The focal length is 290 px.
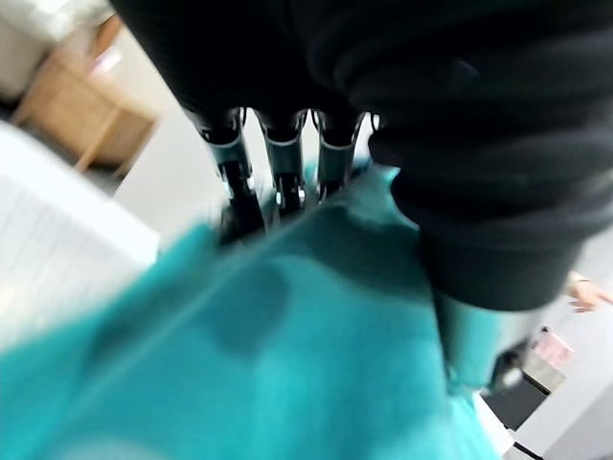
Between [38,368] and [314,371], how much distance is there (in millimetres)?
71

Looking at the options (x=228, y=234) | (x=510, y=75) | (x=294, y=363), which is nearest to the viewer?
(x=510, y=75)

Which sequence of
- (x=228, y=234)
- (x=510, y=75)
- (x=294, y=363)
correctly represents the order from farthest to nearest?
1. (x=228, y=234)
2. (x=294, y=363)
3. (x=510, y=75)

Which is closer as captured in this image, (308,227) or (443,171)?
(443,171)

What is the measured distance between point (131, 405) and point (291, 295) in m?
0.044

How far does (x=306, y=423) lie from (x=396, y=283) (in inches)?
1.80

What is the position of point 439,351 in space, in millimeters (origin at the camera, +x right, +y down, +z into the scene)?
(33, 30, 77)

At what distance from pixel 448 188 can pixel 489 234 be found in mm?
14

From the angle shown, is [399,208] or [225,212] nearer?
[399,208]

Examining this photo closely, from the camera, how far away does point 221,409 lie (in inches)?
2.60

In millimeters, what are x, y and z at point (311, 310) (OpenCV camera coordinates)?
(-1, 20, 81)

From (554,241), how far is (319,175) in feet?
0.375

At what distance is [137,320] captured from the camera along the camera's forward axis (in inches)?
3.26

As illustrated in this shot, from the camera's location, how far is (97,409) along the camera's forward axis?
2.53 inches

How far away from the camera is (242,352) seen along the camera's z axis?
0.072 m

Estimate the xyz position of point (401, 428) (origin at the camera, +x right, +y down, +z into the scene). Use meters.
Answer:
(0.023, 0.051, 0.077)

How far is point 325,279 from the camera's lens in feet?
0.283

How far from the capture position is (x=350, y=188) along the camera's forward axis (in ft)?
0.346

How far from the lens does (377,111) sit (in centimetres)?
6.8

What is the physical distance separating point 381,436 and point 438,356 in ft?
0.086

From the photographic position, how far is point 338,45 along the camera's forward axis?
0.062m

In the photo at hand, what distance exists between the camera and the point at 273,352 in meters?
0.073

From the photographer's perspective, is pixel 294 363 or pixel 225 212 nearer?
pixel 294 363
